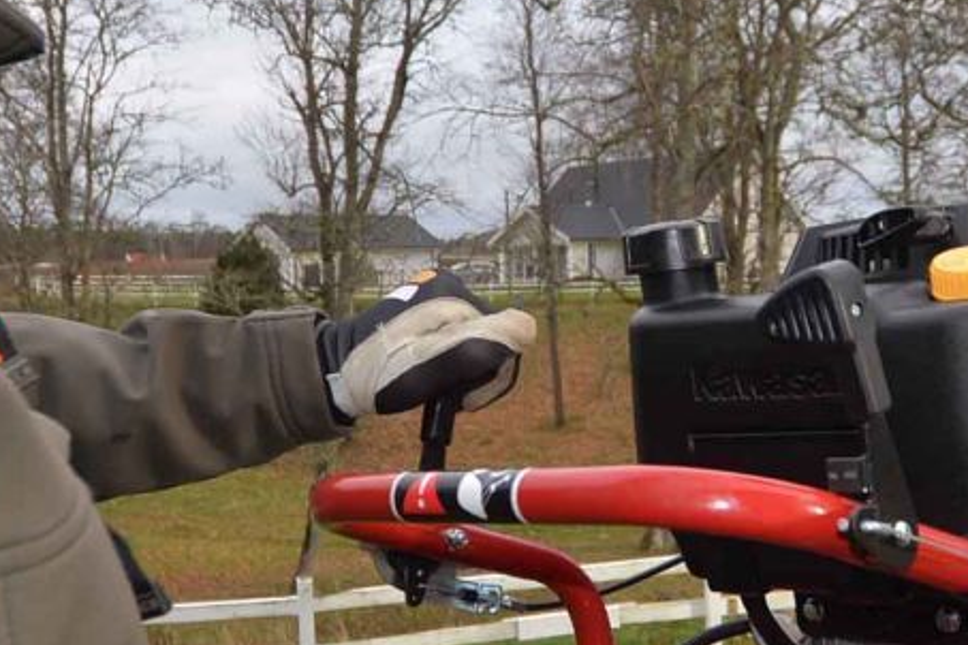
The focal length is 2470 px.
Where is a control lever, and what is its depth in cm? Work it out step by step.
Location: (428, 462)
Edges: (409, 605), (443, 396)
Size in pixels = √((443 - 409)² + (605 - 396)²) = 212 px
Actual size ≈ 17.3 cm
Depth = focal length × actual size / size in pixels = 2470 × 17.3 / 212 = 201.6 cm
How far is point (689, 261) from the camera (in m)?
1.741
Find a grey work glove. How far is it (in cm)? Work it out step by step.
Location: (422, 351)
Edges: (323, 368), (537, 329)
Size in pixels = √((537 - 323)² + (368 - 329)²) = 218 px
Actual size ≈ 18.5 cm
Depth = focal length × actual size / size in pixels = 2470 × 18.5 / 218 = 209.6 cm
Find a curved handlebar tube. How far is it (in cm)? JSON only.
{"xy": [821, 537], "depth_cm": 154.6}
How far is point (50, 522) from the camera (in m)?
1.504
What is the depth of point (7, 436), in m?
1.483
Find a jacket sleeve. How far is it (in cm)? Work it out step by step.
Location: (176, 391)
Edges: (30, 391), (325, 400)
Size in pixels = √((325 - 30)² + (400 - 391)²) = 295 px
Actual size ≈ 26.4 cm
Depth = focal length × actual size / size in pixels = 2470 × 26.4 / 295 = 221.0 cm
